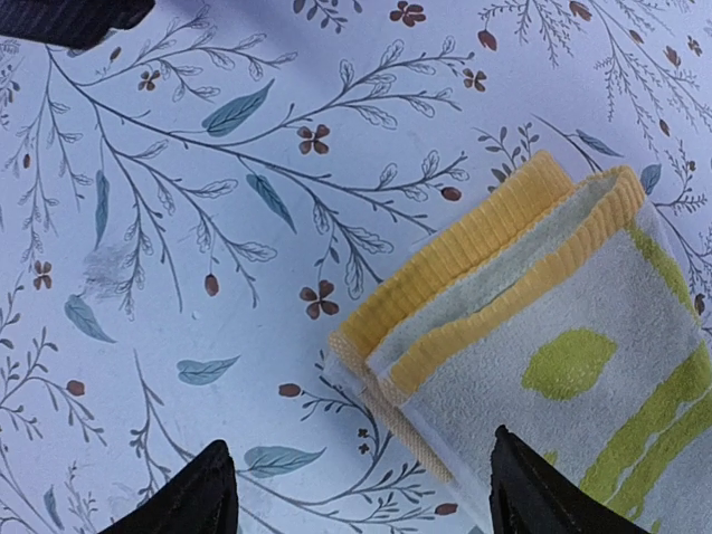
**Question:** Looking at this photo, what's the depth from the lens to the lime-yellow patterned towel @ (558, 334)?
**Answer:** I'd estimate 123 mm.

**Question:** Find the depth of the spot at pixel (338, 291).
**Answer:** I'd say 139 mm.

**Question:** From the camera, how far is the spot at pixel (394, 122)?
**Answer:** About 145 mm from the camera.

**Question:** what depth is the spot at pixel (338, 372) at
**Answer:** About 135 mm.

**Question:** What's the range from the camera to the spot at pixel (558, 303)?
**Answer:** The spot at pixel (558, 303) sits about 123 mm away.

